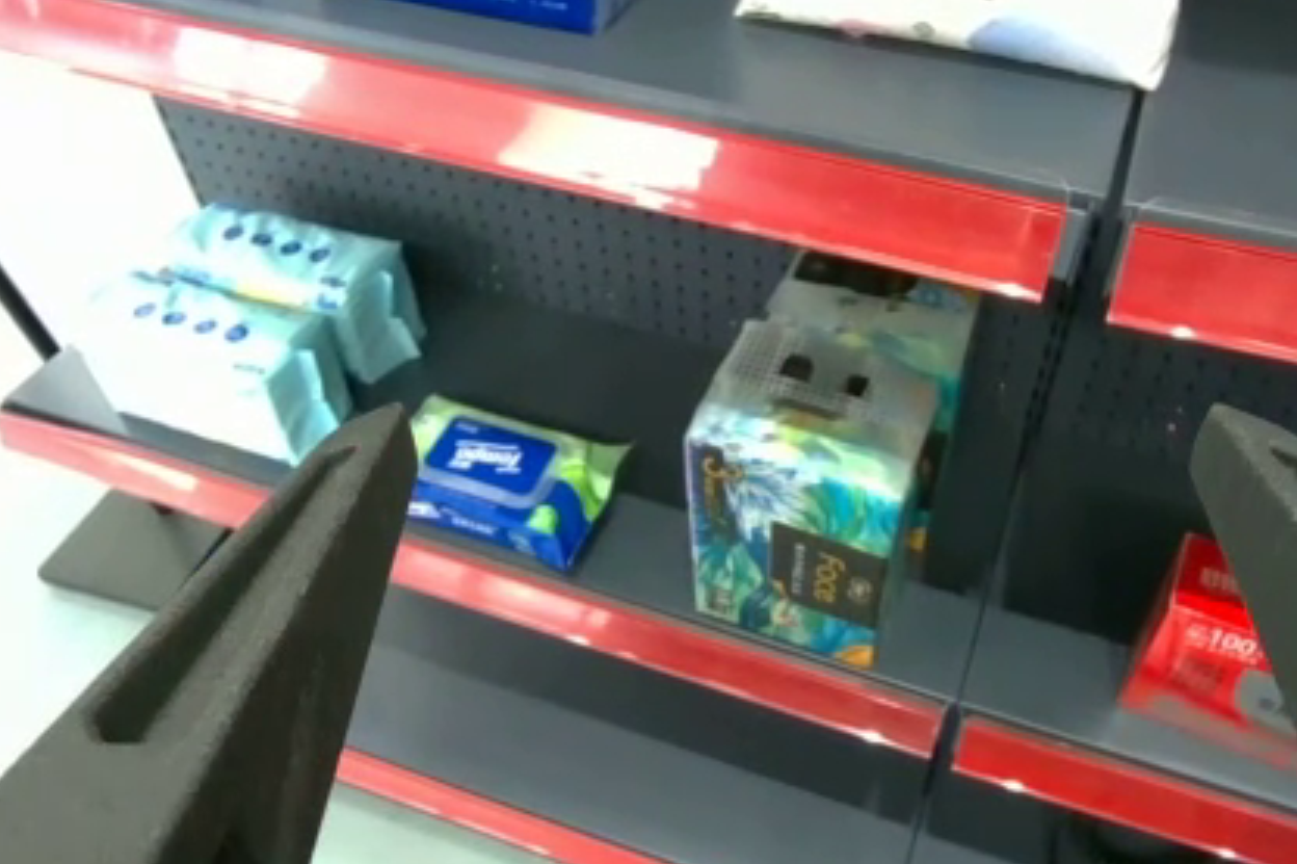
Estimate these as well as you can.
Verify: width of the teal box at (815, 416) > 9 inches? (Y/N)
N
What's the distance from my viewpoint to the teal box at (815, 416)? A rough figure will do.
61 centimeters
